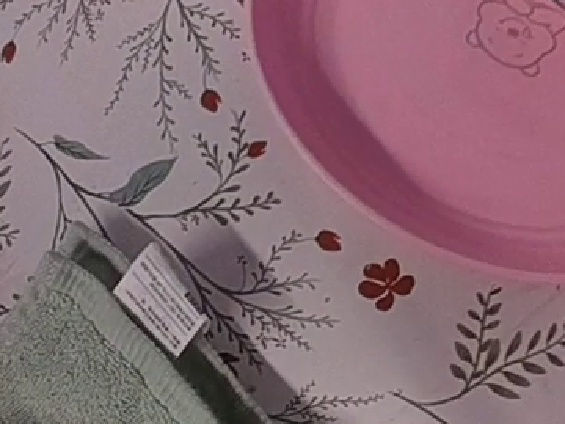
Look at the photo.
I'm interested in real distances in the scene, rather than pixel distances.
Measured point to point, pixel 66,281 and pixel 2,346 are 3.9 centimetres apart.
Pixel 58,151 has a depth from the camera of 20.3 centimetres.
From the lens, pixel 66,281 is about 16.7 centimetres away.
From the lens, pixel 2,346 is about 17.1 centimetres away.
